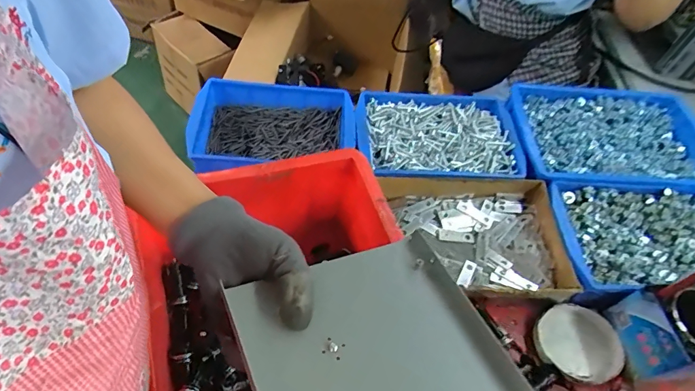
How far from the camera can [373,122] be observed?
2.412 ft

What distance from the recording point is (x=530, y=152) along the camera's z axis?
2.376 feet

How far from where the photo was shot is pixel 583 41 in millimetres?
1029

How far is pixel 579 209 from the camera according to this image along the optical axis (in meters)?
0.686

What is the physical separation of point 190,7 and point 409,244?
1.626 meters

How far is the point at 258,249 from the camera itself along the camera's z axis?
0.308 metres

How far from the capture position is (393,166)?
0.682m

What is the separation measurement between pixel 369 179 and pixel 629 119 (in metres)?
0.557

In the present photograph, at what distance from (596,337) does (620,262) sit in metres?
0.110

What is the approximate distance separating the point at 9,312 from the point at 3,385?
3.4 centimetres

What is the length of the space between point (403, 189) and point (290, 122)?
0.230 m

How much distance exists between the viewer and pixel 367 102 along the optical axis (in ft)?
2.442

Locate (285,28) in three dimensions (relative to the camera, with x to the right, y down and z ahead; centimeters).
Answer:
(-22.0, -57.3, 149.8)

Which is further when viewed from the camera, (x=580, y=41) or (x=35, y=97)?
(x=580, y=41)

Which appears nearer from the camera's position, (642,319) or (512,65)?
(642,319)

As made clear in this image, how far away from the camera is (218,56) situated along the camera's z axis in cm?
160.5

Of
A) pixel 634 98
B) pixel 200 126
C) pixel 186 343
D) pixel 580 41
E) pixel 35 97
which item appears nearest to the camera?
pixel 35 97

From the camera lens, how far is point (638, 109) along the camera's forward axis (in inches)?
33.10

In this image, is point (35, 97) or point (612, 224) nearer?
point (35, 97)

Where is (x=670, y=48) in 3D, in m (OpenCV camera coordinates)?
(0.717, -0.328, 1.087)

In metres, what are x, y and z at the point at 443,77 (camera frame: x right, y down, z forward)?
(0.247, -0.312, 1.201)

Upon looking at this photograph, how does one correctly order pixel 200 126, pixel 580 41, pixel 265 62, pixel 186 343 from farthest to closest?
1. pixel 265 62
2. pixel 580 41
3. pixel 200 126
4. pixel 186 343

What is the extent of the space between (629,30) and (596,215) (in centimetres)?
56.0
